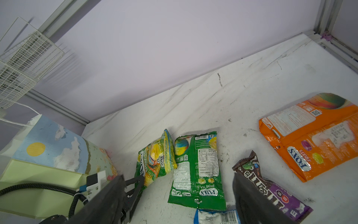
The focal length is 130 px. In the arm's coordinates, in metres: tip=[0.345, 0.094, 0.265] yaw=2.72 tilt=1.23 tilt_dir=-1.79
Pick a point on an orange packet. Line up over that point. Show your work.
Orange packet: pixel (310, 135)
Spot straight below the gripper: (235, 206)
Offset right in the picture ≈ 0.168 m
Offset up in the picture ≈ 0.090 m
Picture right, in the arm's axes = (cos(yaw), sin(yaw)) = (cos(2.72), sin(2.72)) = (-0.912, 0.409)
Picture up, in the arm's axes = (-sin(yaw), cos(yaw)) = (-0.409, -0.912)
Move = offset right × picture right + offset up × picture up = 0.168 × (-0.912, 0.409) + 0.090 × (-0.409, -0.912) = (-0.190, -0.013) m
Target = tip + move = (0.345, 0.094) + (-0.190, -0.013) = (0.155, 0.081) m
Distance to move = √((-0.190)² + (-0.013)²) = 0.190 m
Lined up before the move (within 0.02 m)? 0.190 ≥ 0.02, so no
